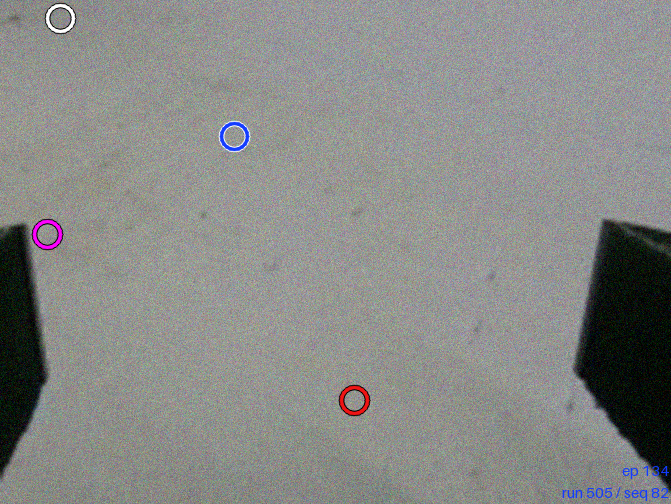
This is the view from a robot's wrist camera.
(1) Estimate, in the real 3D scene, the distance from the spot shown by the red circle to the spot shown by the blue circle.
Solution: The 3D distance between the spot shown by the red circle and the spot shown by the blue circle comes to 11.8 cm.
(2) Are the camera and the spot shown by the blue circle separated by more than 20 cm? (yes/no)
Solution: yes
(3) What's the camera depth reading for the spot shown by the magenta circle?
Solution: The spot shown by the magenta circle lies at roughly 19.9 cm from the camera.
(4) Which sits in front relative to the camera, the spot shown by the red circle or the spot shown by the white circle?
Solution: The nearer to the camera, of the spot shown by the red circle and the spot shown by the white circle, is the spot shown by the red circle.
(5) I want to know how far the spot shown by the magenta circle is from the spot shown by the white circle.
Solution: A string stretched from the spot shown by the magenta circle to the spot shown by the white circle would measure 17.0 cm.
